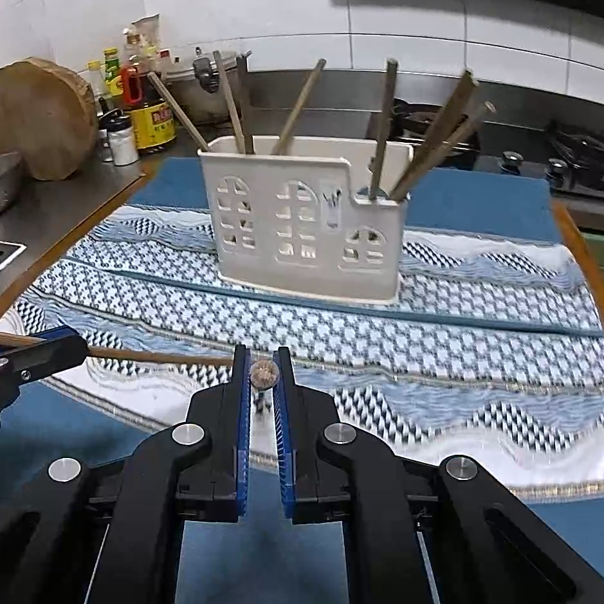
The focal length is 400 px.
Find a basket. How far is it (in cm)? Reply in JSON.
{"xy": [298, 226], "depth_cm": 35.5}
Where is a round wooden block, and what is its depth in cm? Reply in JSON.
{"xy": [37, 110], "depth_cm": 74.8}
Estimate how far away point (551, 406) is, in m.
0.244
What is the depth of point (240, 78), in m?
1.025
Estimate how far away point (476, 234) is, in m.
0.455
